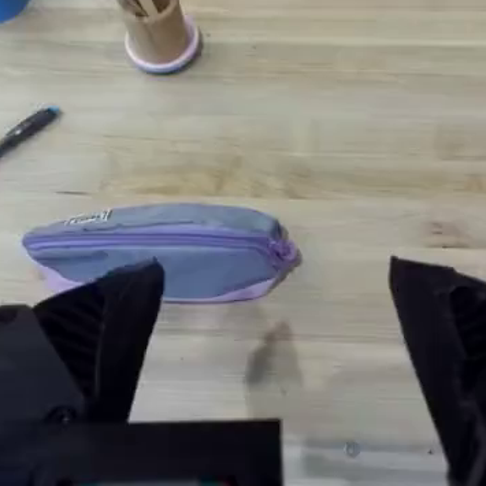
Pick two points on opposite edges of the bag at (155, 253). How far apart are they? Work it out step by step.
Physical size ~ 22.8 cm
Opposite edges: (28, 253), (300, 253)
Size in the image = 300 - 28 = 272 px
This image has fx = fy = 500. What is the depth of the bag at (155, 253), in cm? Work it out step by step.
Depth = focal length * physical size / size in the image = 500 * 22.8 / 272 = 41.9 cm
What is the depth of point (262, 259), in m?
0.40
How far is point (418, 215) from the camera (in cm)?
48.2
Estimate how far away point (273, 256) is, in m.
0.41
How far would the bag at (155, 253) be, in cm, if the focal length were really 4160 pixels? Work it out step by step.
Depth = focal length * physical size / size in the image = 4160 * 22.8 / 272 = 348.7 cm
